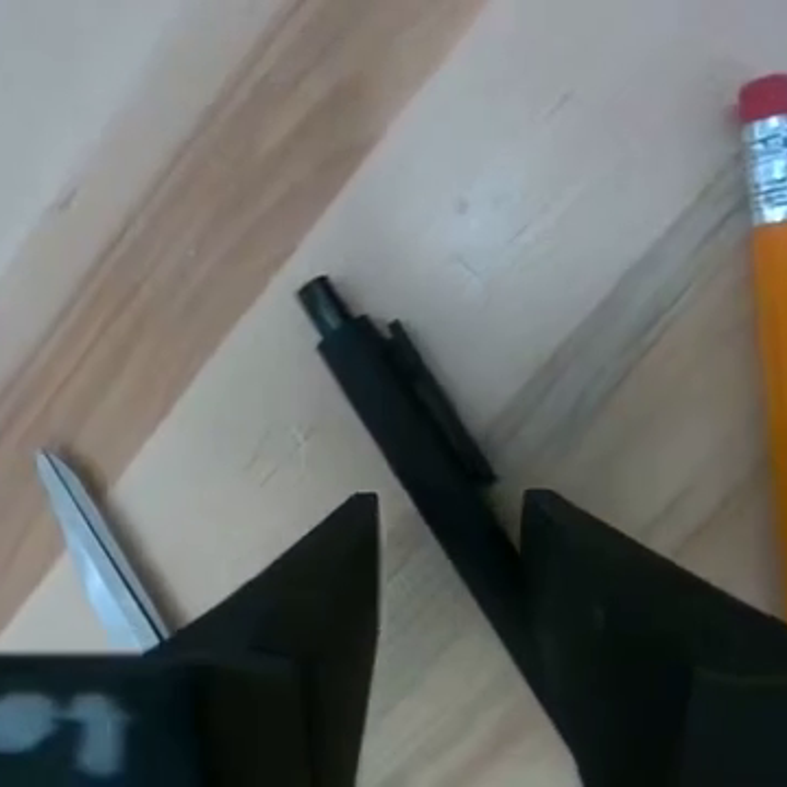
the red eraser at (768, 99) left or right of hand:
right
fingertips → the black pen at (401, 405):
20 mm
